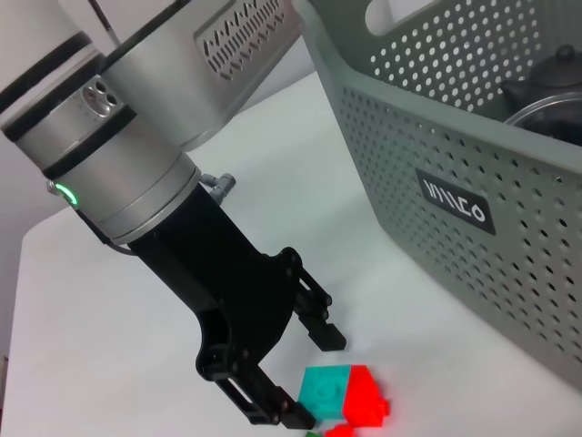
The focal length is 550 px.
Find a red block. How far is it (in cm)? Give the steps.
Pixel: (366, 409)
Edges: (345, 393), (388, 402)
Span in pixels = sqrt((388 - 345)**2 + (402 - 393)**2) = 44 px
Actual span ~ 2.4 cm
Depth = focal length * actual span / span in pixels = 550 * 2.4 / 44 = 30.0 cm
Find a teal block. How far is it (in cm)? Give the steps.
Pixel: (324, 386)
Edges: (319, 420), (327, 367)
Span in pixels = sqrt((327 - 319)**2 + (420 - 367)**2) = 54 px
Actual span ~ 3.1 cm
Depth = focal length * actual span / span in pixels = 550 * 3.1 / 54 = 31.6 cm
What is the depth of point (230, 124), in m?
0.742
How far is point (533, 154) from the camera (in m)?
0.185
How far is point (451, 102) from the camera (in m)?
0.450
